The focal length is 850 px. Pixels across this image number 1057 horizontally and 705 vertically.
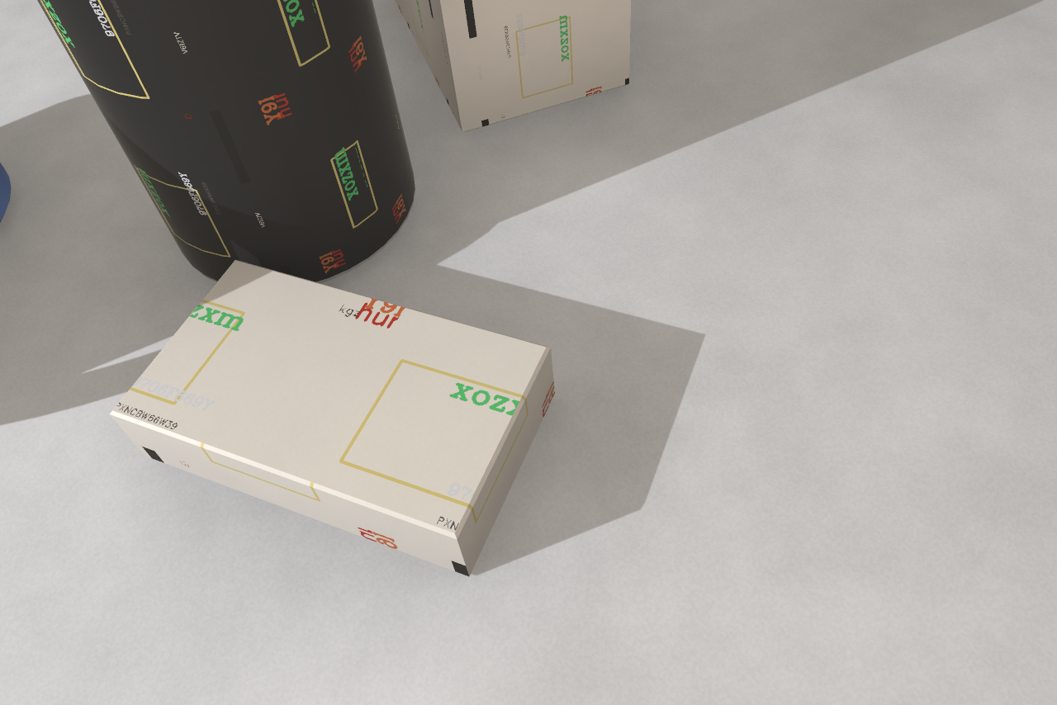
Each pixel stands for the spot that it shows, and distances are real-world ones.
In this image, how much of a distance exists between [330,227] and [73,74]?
168mm

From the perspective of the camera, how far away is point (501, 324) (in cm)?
23.2

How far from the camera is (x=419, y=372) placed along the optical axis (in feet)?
0.65

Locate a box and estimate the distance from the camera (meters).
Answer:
(345, 410), 0.193 meters

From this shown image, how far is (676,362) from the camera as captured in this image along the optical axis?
0.720 ft

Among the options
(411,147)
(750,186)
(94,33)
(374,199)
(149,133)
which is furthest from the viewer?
(411,147)

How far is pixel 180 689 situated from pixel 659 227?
0.561 ft

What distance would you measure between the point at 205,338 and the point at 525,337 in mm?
81

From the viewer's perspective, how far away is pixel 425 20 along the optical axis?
0.918 ft

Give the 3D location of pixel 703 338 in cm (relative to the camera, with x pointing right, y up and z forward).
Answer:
(4.6, 0.4, 22.4)

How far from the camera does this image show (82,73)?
0.20 m

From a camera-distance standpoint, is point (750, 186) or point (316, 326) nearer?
point (316, 326)

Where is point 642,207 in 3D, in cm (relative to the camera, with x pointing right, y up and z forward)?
(3.4, 4.4, 25.5)

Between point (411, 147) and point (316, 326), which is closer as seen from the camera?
point (316, 326)

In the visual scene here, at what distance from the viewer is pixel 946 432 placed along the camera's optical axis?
201mm

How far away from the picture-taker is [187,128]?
0.20 m

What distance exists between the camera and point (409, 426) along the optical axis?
0.619 ft

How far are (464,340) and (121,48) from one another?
97 millimetres
